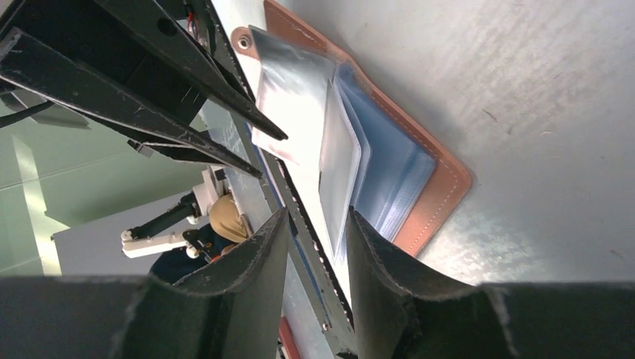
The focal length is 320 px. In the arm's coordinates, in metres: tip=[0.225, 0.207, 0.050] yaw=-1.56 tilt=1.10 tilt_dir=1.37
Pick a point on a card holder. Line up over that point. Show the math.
Card holder: at (448, 185)
Going straight down, the gripper lands at: (358, 199)
Offset right in the image ≈ 0.032 m
Offset up in the image ≈ 0.029 m
Image right, in the arm's axes = (cos(yaw), sin(yaw)) = (cos(-1.56), sin(-1.56)) = (0.011, -1.000)
Image up, in the arm's axes = (-sin(yaw), cos(yaw)) = (1.000, 0.011)
Move = offset right × image right + offset up × image up = 0.032 × (0.011, -1.000) + 0.029 × (1.000, 0.011) = (0.029, -0.032) m
Target = tip + move = (0.225, 0.207) + (0.029, -0.032) = (0.254, 0.175) m
Length of the move = √(0.029² + (-0.032)²) = 0.043 m
Lined up before the move (within 0.02 m)? 0.043 ≥ 0.02, so no
